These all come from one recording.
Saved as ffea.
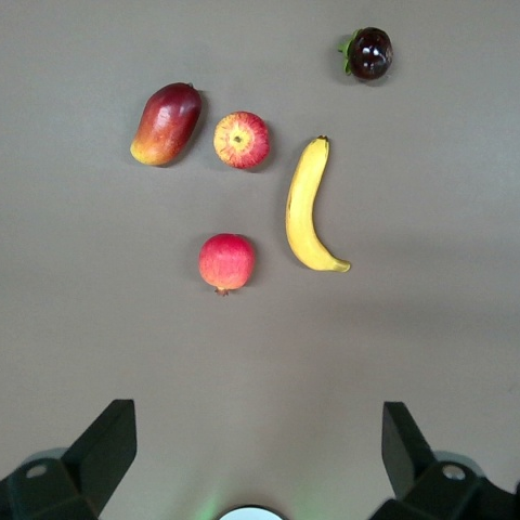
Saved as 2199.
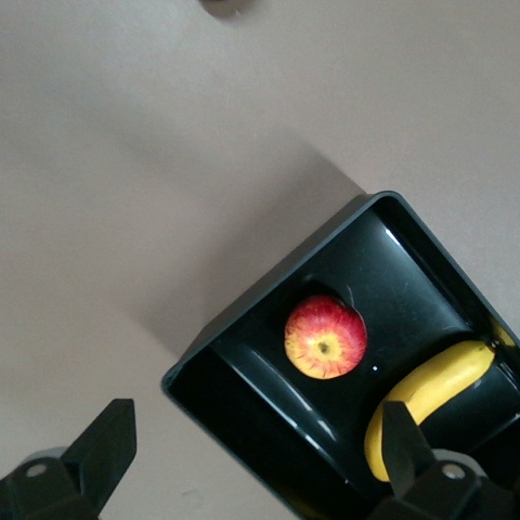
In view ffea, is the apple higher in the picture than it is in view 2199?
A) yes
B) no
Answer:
A
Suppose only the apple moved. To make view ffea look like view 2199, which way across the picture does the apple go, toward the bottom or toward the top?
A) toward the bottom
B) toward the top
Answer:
A
